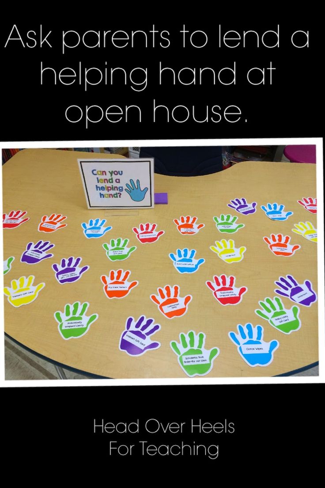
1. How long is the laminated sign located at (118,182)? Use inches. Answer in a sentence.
I'd guess 9.9 inches.
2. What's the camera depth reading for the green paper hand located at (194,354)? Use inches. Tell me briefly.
Close to 38.1 inches.
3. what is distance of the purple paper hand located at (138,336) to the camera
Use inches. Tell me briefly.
About 39.4 inches.
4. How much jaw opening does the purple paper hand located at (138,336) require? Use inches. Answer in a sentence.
My estimate is 4.5 inches.
